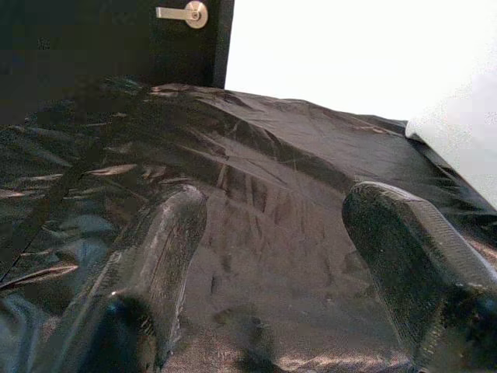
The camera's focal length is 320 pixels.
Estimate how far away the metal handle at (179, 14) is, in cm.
74.0
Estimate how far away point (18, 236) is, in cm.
21.9
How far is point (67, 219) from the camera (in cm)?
24.3
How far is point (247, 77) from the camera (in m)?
0.741
